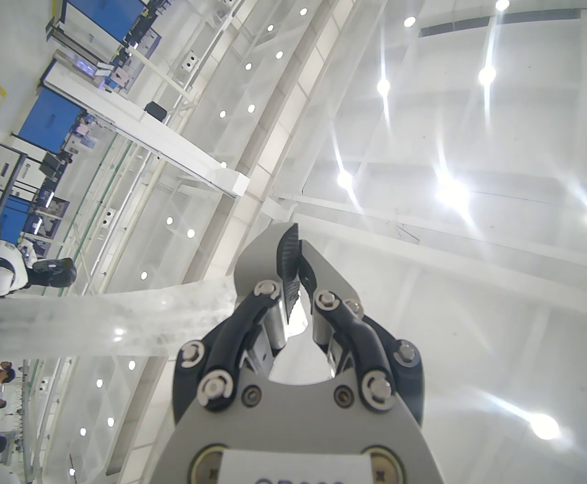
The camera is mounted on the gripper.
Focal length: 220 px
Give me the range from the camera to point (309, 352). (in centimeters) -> The camera is 645.5 cm from point (309, 352).
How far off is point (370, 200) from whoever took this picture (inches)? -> About 281.1 in.
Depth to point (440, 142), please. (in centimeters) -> It's roughly 634.2 cm from the lens.
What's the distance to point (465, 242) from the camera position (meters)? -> 5.615 m, roughly.
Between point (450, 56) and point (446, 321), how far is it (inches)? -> Approximately 324.8 in.
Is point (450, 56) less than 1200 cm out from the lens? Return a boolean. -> true
